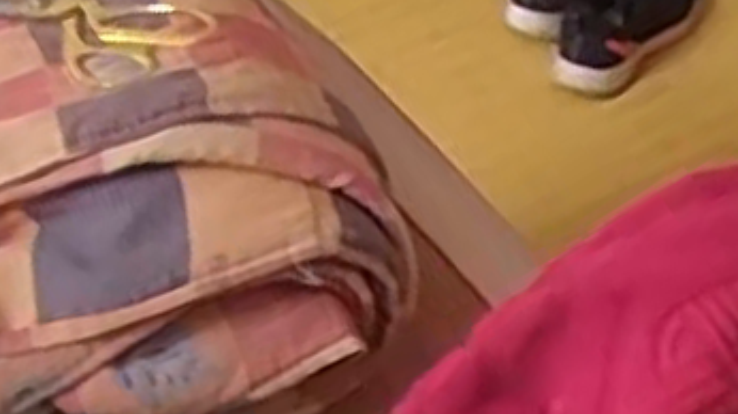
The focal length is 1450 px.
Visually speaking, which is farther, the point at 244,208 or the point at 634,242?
the point at 244,208

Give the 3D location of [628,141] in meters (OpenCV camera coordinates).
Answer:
(0.290, -0.073, 1.633)

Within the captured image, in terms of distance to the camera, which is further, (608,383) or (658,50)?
(658,50)

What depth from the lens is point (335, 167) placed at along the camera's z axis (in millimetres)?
681

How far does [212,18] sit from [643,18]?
102.5 cm

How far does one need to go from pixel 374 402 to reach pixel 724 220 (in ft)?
1.060

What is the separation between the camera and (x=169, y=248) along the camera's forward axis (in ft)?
2.055

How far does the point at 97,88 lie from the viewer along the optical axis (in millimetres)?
726

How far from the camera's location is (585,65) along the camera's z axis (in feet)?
5.475

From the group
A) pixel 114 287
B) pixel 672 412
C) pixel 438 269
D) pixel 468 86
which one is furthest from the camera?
pixel 468 86

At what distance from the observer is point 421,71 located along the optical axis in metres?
1.686

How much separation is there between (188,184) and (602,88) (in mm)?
1084

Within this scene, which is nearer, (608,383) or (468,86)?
(608,383)

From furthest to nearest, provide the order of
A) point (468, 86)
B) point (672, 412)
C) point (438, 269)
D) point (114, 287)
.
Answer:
point (468, 86), point (438, 269), point (114, 287), point (672, 412)

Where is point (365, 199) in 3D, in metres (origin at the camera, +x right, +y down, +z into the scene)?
(-0.002, -0.004, 0.682)

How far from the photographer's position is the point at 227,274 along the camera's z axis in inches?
24.93

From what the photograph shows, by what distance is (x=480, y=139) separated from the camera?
163.8 cm

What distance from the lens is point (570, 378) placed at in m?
0.431

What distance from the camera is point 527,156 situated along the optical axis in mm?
1618

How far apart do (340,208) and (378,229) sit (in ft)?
0.079

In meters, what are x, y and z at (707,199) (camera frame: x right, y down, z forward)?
(0.103, -0.002, 0.446)

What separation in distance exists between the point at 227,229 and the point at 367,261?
70 mm

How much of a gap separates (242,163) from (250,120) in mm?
27
